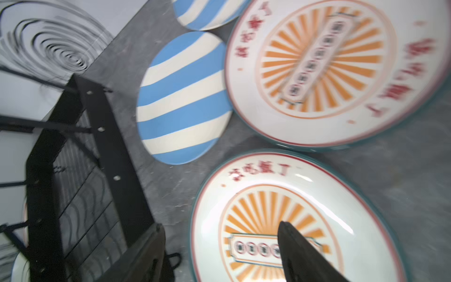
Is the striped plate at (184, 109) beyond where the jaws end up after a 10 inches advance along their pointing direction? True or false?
False
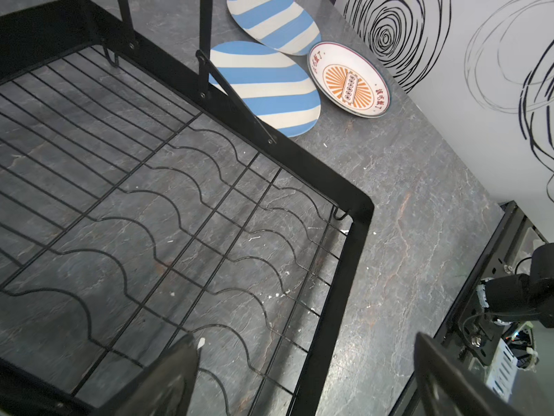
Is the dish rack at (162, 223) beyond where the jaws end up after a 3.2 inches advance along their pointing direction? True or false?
True
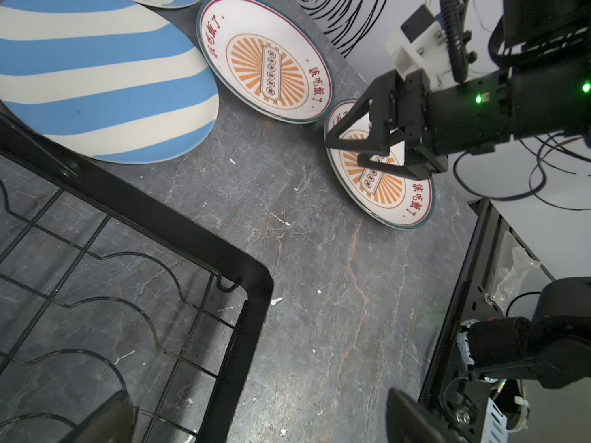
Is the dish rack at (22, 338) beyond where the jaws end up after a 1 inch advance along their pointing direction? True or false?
True
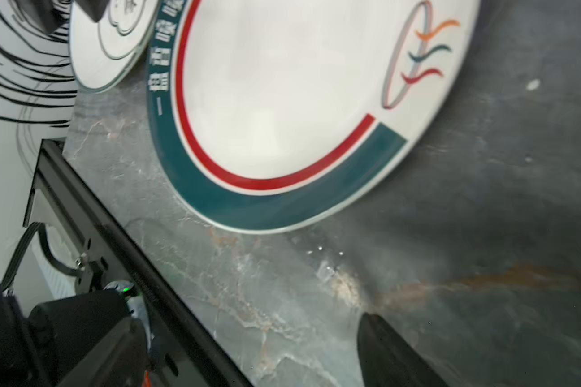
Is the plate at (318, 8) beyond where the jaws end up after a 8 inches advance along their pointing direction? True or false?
False
